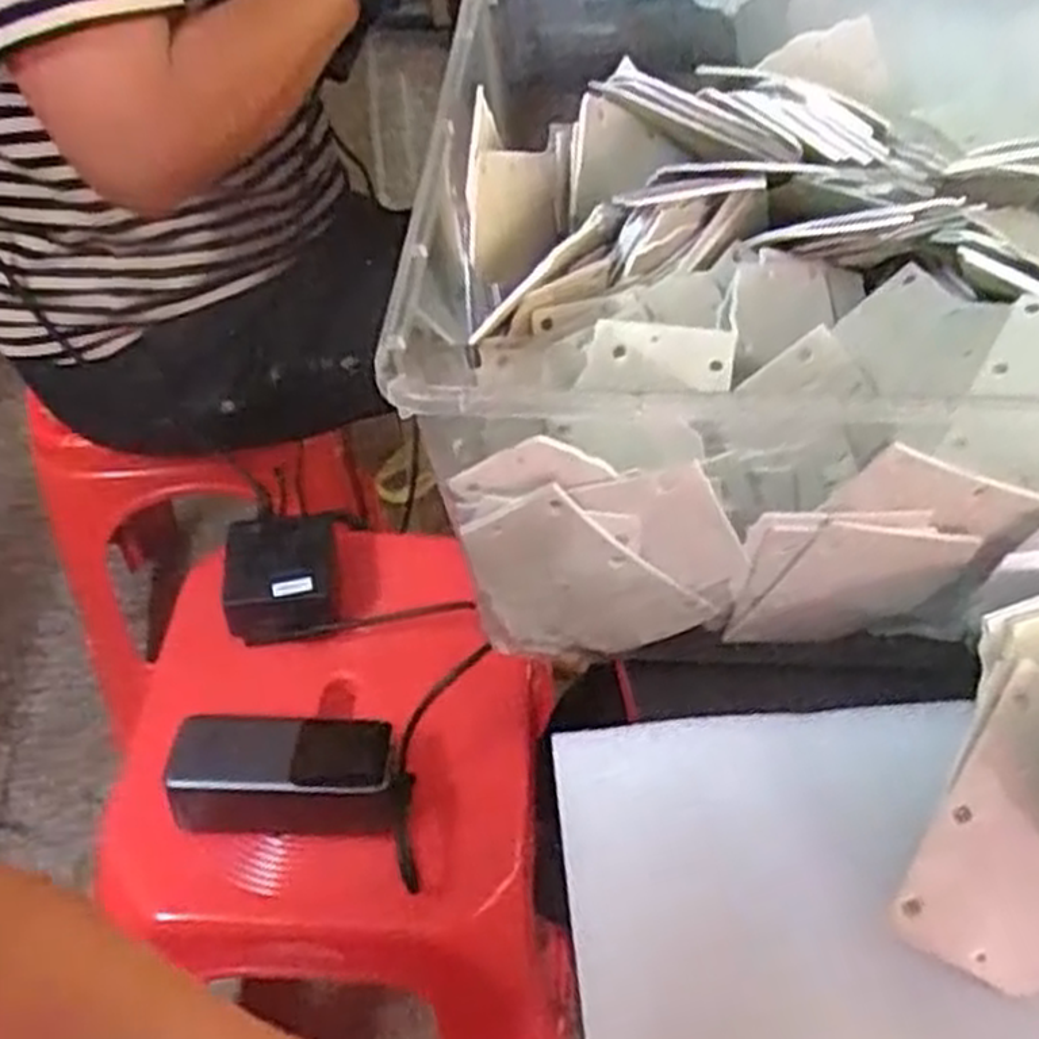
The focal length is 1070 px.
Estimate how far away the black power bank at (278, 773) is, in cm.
64.3
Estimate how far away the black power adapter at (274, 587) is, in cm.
74.7
